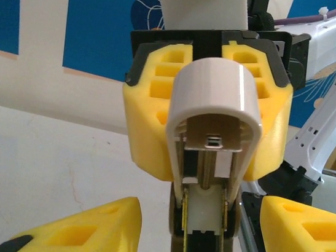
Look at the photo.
- to reach the stapler at pixel [212, 98] the gripper should move how much each direction in its frame
- Approximately 0.002 meters to the right, 0.053 meters up and 0.021 meters back.
